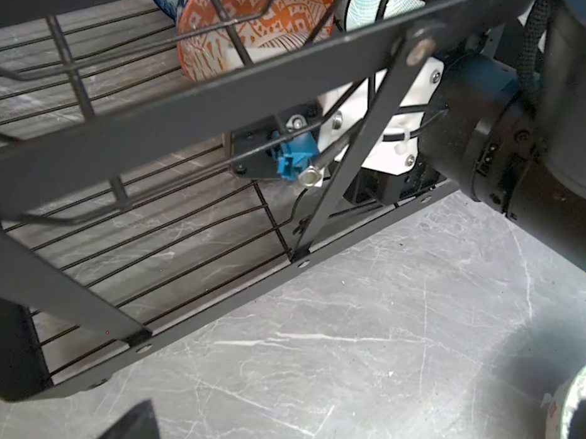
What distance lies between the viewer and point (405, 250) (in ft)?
1.11

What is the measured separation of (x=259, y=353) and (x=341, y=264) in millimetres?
83

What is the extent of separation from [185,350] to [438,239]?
0.672 ft

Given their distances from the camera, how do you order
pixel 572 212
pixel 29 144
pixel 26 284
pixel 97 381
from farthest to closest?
pixel 97 381 > pixel 572 212 > pixel 26 284 > pixel 29 144

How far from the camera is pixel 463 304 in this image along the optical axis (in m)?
0.33

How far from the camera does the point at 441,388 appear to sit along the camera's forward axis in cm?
31.0

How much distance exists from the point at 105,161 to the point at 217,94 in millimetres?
26

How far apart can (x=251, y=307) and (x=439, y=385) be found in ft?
0.49

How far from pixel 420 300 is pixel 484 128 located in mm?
190

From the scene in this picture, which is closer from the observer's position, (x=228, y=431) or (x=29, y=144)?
(x=29, y=144)

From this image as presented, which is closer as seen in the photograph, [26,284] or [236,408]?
[26,284]

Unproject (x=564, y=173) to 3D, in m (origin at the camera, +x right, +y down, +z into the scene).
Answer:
(0.089, -0.014, 0.125)

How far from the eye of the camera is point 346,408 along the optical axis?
0.30 m

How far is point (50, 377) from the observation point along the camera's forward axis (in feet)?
0.91

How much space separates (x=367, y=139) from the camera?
145mm

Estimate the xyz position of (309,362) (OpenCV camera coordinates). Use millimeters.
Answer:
(14, 94, 310)

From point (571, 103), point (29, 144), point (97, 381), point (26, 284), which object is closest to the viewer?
point (29, 144)

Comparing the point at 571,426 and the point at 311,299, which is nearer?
the point at 571,426

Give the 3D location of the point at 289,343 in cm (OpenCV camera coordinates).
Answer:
(0.0, 8.1, 31.2)

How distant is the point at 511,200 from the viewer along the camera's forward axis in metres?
0.17

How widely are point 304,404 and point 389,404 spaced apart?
0.06m

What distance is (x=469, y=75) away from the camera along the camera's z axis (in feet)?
0.57

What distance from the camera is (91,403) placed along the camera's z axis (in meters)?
0.29
